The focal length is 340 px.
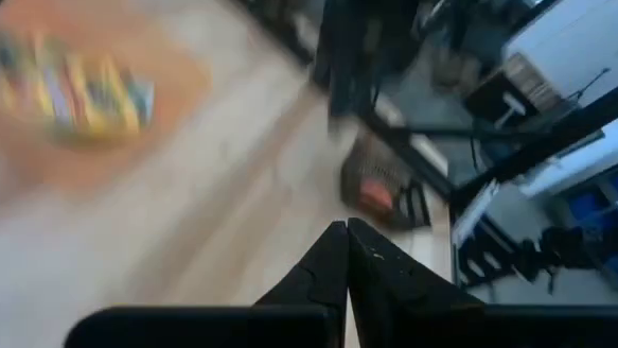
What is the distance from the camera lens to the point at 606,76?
3.390m

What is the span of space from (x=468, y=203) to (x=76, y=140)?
26.32 inches

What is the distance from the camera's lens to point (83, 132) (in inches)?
11.62

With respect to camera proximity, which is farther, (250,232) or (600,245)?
(600,245)

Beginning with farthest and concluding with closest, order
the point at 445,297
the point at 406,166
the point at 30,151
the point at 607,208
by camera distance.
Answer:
the point at 607,208, the point at 406,166, the point at 30,151, the point at 445,297

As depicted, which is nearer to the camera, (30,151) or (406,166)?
(30,151)

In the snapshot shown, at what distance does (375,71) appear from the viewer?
0.792ft

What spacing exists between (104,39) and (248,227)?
0.260 m

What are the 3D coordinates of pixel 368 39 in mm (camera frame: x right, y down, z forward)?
(41, -93, 236)

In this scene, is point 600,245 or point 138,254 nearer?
point 138,254

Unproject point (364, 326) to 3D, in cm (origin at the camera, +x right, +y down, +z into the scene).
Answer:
(1.3, 3.7, 8.2)

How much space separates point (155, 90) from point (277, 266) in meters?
0.238

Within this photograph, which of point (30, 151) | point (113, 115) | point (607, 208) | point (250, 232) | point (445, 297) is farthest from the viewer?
point (607, 208)

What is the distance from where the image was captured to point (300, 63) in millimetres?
649

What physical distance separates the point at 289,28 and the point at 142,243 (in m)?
0.537

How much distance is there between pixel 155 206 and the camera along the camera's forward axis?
12.36 inches

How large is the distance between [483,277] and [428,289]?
0.839 meters

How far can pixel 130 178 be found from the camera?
0.313 metres

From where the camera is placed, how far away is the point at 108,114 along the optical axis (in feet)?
0.990

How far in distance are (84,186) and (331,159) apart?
33.5 cm

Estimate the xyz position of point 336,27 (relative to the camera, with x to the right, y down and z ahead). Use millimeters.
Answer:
(20, -104, 241)

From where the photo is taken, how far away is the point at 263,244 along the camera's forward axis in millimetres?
366

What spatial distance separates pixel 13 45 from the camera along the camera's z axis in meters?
0.299
